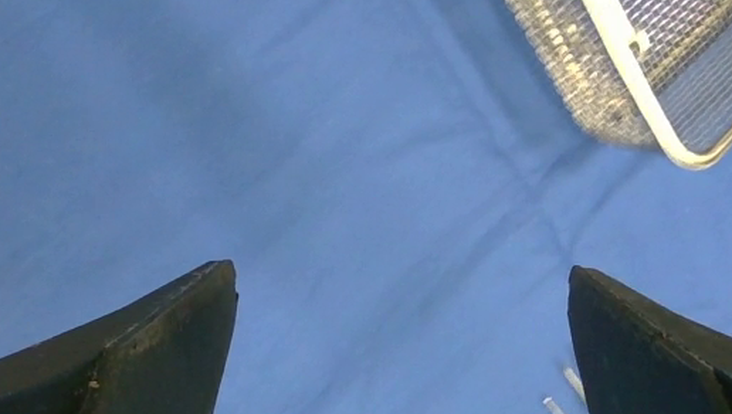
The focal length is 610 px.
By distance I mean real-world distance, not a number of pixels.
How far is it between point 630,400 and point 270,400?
216mm

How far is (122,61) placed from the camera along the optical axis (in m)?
0.249

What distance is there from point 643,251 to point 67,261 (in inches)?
12.05

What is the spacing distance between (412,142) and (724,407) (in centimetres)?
23.1

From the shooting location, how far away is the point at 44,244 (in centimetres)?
25.0

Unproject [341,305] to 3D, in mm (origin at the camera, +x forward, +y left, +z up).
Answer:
(297, 11, -47)

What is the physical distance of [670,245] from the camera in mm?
366

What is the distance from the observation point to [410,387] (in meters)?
0.318

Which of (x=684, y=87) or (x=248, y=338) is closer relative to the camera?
(x=248, y=338)

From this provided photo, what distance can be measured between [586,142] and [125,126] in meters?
0.232

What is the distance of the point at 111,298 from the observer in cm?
26.2

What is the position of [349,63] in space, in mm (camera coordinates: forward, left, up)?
(279, 7, 65)

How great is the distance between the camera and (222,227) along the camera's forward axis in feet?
0.893

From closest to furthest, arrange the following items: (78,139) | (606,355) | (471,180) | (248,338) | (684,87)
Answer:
(606,355) → (78,139) → (248,338) → (471,180) → (684,87)

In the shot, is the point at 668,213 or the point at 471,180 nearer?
the point at 471,180

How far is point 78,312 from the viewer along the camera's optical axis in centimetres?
25.8

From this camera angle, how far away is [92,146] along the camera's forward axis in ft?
0.820

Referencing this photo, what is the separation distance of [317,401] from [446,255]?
0.096 metres

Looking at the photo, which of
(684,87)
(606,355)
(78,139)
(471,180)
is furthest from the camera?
(684,87)

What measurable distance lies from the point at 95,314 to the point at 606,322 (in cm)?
21.5

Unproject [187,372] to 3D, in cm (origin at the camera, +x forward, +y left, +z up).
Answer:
(12.0, 3.4, -3.2)

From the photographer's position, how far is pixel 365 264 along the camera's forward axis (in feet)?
0.977

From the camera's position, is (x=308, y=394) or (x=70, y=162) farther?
(x=308, y=394)
